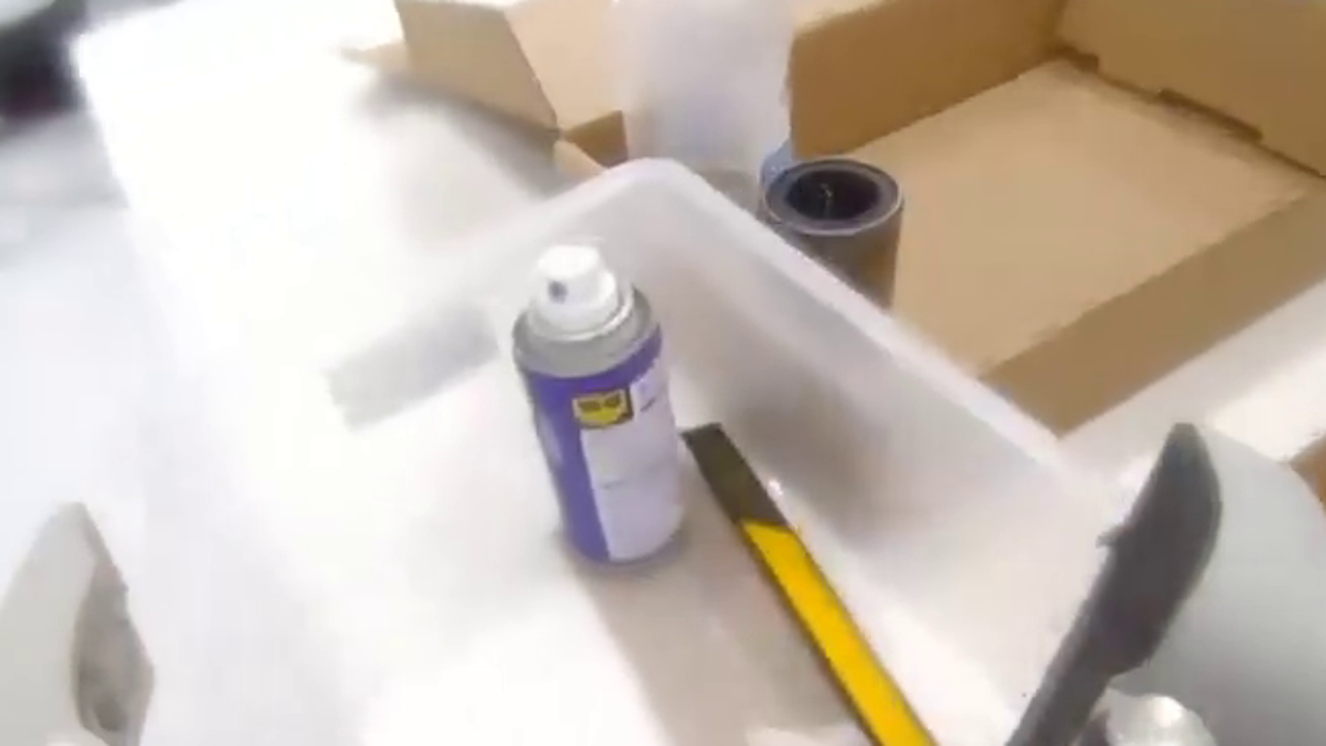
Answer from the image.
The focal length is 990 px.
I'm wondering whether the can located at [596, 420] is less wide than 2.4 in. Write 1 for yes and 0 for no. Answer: 1
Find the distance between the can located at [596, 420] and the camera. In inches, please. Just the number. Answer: 11.3
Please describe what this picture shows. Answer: The picture shows a blue and white spray can with a white nozzle beside a yellow and black strip-shaped object in a pale container, with a dark open-topped cylinder and open cardboard boxes behind them.
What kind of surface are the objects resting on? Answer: The objects are on a bright white surface, with a shallow translucent white container on it.
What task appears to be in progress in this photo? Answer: A gripper appears to be handling or sorting items in or around a white bin, although the exact task is not clear.
